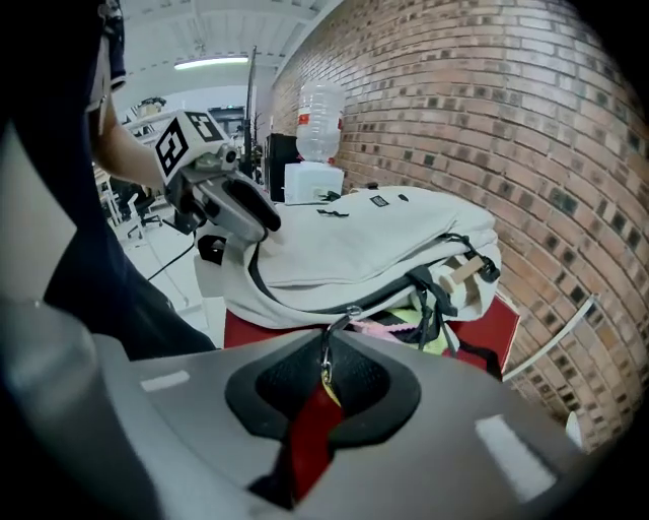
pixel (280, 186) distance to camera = 48.4 inches
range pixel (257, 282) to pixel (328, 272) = 3.1 inches
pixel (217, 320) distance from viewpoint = 35.6 inches
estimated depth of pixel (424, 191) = 12.7 inches
